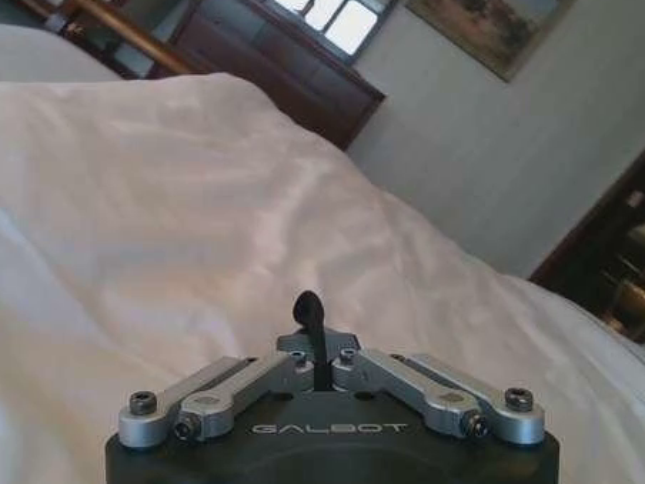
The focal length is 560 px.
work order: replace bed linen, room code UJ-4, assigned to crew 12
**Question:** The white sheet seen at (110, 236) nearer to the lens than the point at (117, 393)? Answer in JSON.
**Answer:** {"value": false}

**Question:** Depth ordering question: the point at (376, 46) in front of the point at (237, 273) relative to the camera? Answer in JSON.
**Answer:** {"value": false}

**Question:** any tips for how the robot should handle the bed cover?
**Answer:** pinch a fold of the fabric gently and lift it slowly so it doesn't snag or tear.

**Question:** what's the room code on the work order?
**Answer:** the room code is UJ-4.

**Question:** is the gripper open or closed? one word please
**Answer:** closed

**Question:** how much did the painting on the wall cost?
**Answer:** can't tell from the photo

